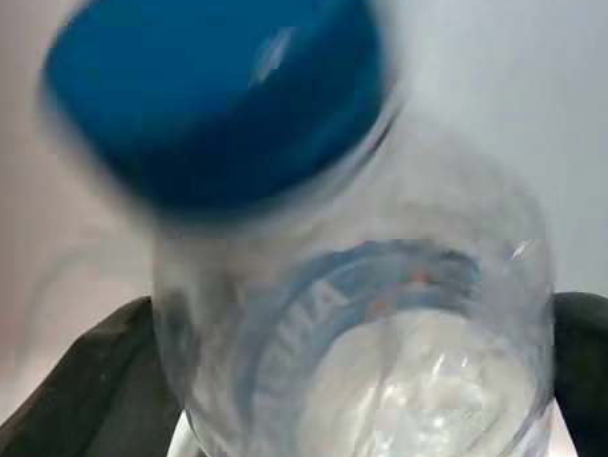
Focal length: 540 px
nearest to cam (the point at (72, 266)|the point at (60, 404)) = the point at (60, 404)
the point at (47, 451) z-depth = 59 mm
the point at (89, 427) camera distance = 62 mm
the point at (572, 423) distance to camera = 87 mm
